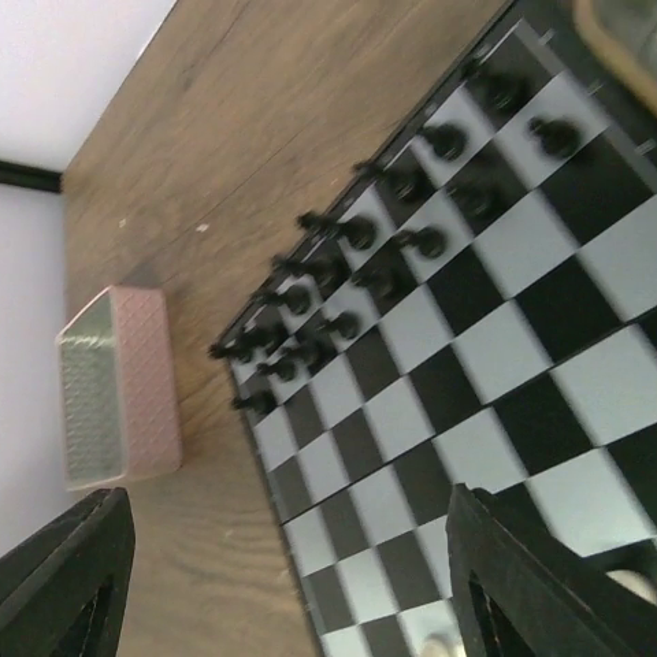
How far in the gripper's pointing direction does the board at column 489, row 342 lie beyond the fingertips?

13.0 centimetres

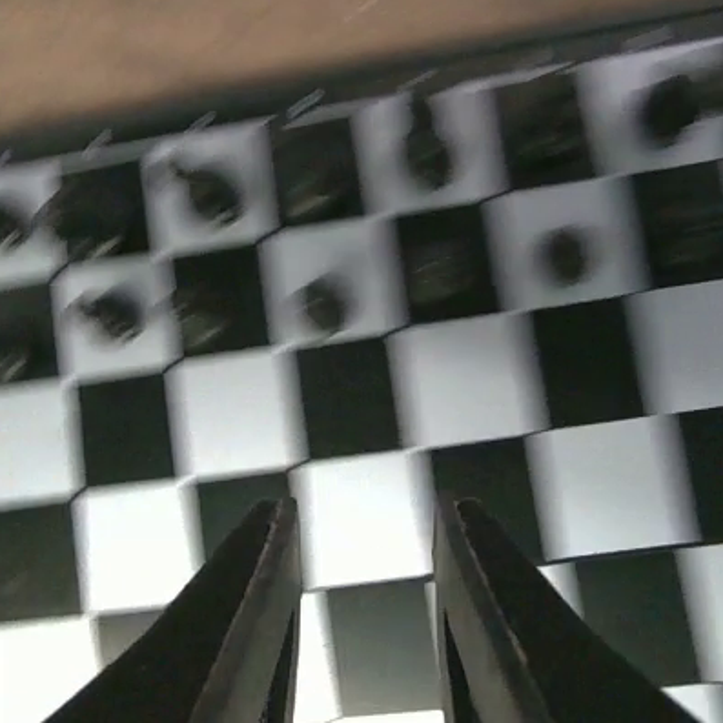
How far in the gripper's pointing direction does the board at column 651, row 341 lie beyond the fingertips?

8.8 centimetres

